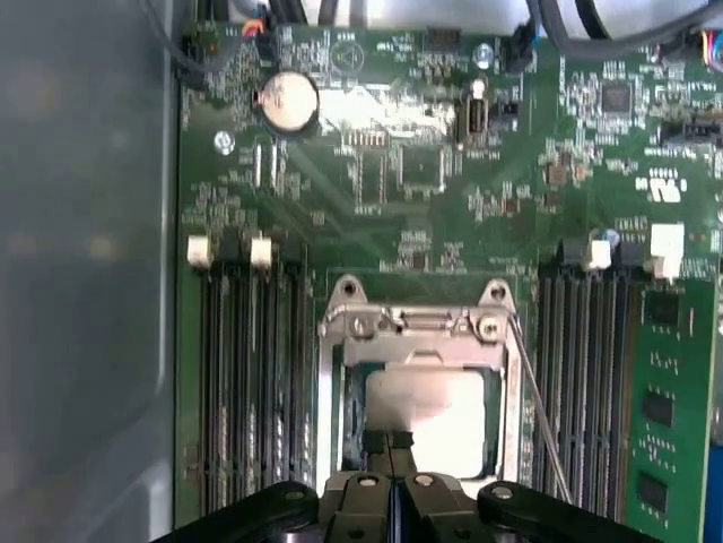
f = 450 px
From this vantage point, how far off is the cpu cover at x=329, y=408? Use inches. 6.5
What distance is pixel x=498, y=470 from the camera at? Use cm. 16.5
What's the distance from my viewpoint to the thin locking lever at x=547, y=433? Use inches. 6.6
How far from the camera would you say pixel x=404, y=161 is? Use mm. 166
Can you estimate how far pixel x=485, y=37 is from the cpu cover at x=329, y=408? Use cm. 14.9
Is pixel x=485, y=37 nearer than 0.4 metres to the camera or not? yep
